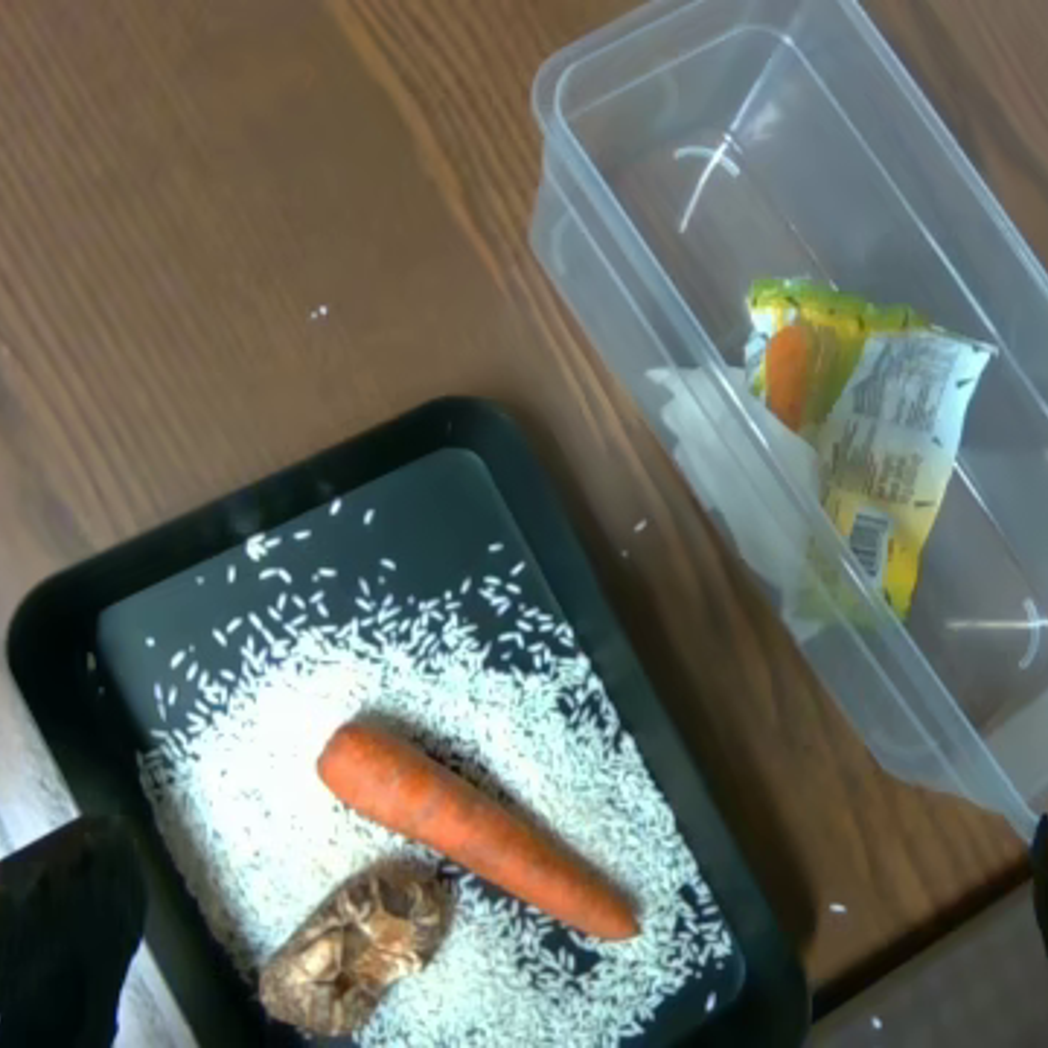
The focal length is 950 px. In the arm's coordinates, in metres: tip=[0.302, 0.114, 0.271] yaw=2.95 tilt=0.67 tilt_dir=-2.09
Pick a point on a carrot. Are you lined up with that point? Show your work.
Carrot: at (382, 775)
Where the gripper would land if it went straight down: (409, 732)
Error right in the picture: about -0.010 m
Error up in the picture: about -0.014 m
Picture right, in the arm's axes = (cos(yaw), sin(yaw)) = (cos(2.95), sin(2.95)) = (-0.982, 0.190)
Picture up, in the arm's axes = (-sin(yaw), cos(yaw)) = (-0.190, -0.982)
Move = error right * picture right + error up * picture up = -0.010 * (-0.982, 0.190) + (-0.014) * (-0.190, -0.982) = (0.012, 0.012) m
Target = tip + move = (0.302, 0.114) + (0.012, 0.012) = (0.314, 0.126) m
Distance to move = sqrt(0.012^2 + 0.012^2) = 0.017 m
Lined up (within 0.02 m)? 0.017 < 0.02, so yes
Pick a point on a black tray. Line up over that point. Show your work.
Black tray: at (91, 726)
Where the gripper would land if it went straight down: (409, 732)
Error right in the picture: about -0.111 m
Error up in the picture: about 0.002 m
Picture right, in the arm's axes = (cos(yaw), sin(yaw)) = (cos(2.95), sin(2.95)) = (-0.982, 0.190)
Picture up, in the arm's axes = (-sin(yaw), cos(yaw)) = (-0.190, -0.982)
Move = error right * picture right + error up * picture up = -0.111 * (-0.982, 0.190) + 0.002 * (-0.190, -0.982) = (0.109, -0.023) m
Target = tip + move = (0.302, 0.114) + (0.109, -0.023) = (0.411, 0.091) m
Distance to move = sqrt(0.109^2 + (-0.023)^2) = 0.111 m
Already lined up (within 0.02 m)? 0.111 >= 0.02, so no
